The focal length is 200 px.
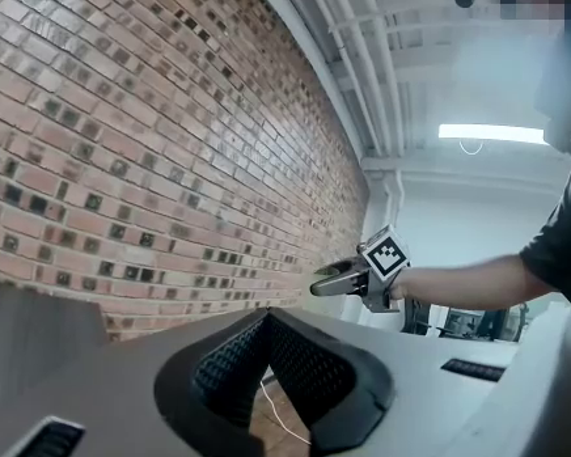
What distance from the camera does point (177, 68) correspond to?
492 millimetres

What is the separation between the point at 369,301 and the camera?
0.366 meters

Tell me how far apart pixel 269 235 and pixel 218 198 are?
0.404 meters

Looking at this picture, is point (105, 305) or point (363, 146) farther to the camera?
point (363, 146)

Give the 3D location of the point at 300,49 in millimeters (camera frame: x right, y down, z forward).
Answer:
(124, -1197, 1016)

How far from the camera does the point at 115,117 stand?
39.5 cm

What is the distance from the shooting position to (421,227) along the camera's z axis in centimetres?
246.2

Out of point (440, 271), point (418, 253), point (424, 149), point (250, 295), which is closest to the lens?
point (440, 271)

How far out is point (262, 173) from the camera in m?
0.955

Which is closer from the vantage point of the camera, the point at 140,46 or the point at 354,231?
the point at 140,46

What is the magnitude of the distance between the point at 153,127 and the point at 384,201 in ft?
10.421

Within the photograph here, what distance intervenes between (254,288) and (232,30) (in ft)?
4.257

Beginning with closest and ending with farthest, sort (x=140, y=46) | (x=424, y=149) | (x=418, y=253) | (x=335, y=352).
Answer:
(x=335, y=352), (x=140, y=46), (x=424, y=149), (x=418, y=253)

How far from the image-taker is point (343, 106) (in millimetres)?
1707

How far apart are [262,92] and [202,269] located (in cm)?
87.9

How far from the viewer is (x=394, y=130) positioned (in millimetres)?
1857

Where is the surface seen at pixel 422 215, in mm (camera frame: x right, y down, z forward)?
(1909, -142, 2485)

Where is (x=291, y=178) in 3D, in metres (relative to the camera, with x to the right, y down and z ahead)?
(0.038, -0.302, 1.175)

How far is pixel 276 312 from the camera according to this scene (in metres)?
0.110

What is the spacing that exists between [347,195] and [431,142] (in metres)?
1.408

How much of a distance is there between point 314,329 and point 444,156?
2850mm

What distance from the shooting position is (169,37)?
16.69 inches

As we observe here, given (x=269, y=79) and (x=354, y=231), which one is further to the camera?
(x=354, y=231)
